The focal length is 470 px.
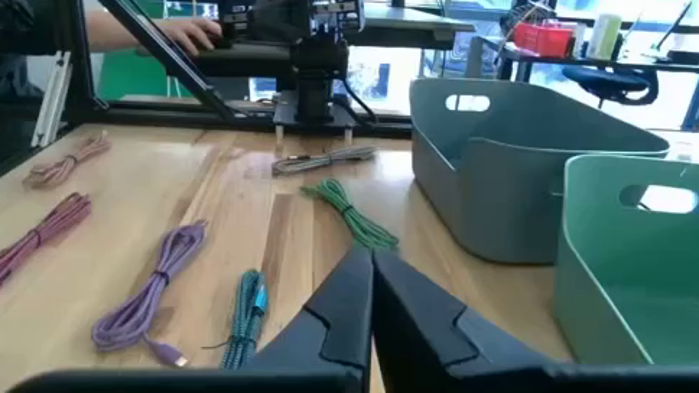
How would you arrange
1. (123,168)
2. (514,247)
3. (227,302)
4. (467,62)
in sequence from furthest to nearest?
(467,62) > (123,168) > (514,247) > (227,302)

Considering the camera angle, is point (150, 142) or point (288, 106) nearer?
point (150, 142)

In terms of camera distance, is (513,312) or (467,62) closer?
(513,312)

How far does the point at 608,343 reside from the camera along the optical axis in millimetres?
291

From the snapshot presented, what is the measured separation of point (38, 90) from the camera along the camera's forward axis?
2.385 ft

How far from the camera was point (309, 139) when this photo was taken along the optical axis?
717 mm

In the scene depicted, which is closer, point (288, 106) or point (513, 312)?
point (513, 312)

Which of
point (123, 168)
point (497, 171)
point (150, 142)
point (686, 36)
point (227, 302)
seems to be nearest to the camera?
point (227, 302)

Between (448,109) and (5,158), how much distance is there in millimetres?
612

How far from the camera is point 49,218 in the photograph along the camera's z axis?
419 mm

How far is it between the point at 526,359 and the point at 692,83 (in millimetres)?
4621

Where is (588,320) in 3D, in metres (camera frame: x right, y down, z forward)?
(0.159, 0.082, 0.319)

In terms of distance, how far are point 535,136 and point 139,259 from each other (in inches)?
19.75

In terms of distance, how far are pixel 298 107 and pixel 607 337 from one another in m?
0.55

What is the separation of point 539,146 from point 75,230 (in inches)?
21.43

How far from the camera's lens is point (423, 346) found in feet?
0.22

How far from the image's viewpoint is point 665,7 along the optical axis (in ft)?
11.69

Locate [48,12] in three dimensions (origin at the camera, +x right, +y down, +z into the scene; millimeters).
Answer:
(-447, -273, 664)

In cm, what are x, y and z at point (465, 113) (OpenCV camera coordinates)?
(16.5, -11.9, 67.1)

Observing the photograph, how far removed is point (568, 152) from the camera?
0.38 m

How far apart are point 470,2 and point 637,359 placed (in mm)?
3259

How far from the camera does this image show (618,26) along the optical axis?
219.7cm

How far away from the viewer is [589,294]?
12.23 inches
